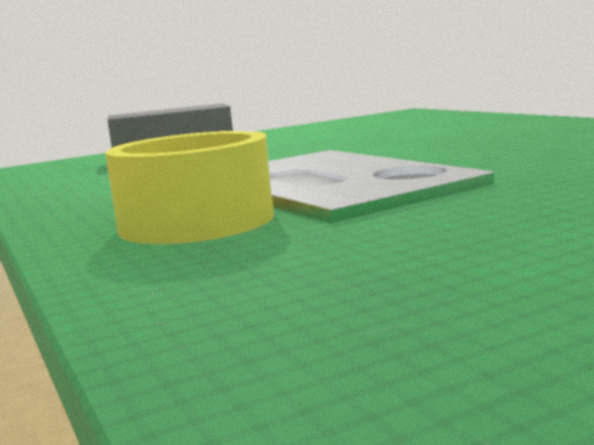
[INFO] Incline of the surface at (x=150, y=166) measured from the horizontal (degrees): 90
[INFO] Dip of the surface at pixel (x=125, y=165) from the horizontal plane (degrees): 90
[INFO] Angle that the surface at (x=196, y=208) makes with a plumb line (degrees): 0
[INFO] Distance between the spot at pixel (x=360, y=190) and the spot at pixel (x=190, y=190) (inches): 4.4
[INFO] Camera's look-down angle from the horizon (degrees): 14
